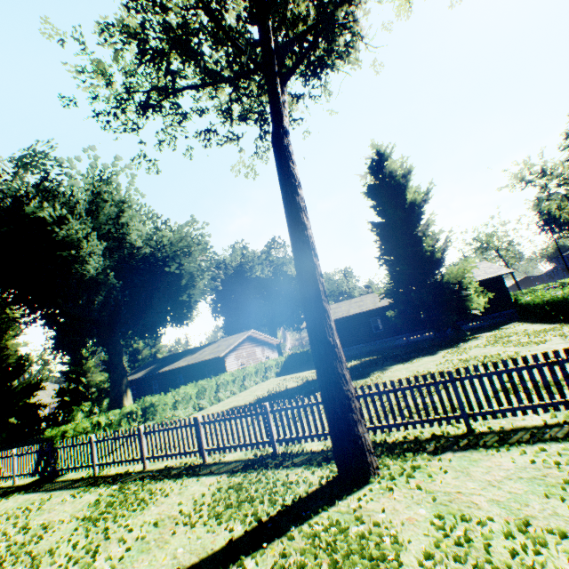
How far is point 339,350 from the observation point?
240 inches

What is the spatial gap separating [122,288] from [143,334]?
661 centimetres

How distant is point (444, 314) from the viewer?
2344 cm

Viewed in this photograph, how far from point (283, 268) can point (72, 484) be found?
4169 centimetres

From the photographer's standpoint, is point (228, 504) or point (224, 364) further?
point (224, 364)

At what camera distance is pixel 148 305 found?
1143 inches

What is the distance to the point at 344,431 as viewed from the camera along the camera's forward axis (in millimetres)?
5637

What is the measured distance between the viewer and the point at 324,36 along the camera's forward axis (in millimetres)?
11969

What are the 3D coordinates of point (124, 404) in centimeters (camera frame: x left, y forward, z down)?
(1644, 2931, 1232)

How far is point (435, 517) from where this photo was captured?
4023 mm

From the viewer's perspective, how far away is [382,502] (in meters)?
4.72

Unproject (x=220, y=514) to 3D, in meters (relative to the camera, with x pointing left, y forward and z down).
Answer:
(1.23, 5.50, 4.44)

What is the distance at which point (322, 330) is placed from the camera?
20.1ft

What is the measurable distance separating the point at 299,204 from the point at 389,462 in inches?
239

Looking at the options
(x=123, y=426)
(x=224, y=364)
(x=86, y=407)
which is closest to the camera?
(x=123, y=426)

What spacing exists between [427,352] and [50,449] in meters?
21.4

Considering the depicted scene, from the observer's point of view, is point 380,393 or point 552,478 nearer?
point 552,478

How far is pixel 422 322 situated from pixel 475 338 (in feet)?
16.9

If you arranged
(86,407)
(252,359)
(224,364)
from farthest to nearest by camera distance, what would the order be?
(86,407) > (252,359) > (224,364)

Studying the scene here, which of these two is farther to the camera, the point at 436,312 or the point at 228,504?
the point at 436,312

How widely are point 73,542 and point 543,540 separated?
316 inches

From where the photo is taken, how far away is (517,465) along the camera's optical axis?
4.81 meters

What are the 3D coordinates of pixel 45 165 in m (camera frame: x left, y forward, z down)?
(21.38, 25.48, -10.63)
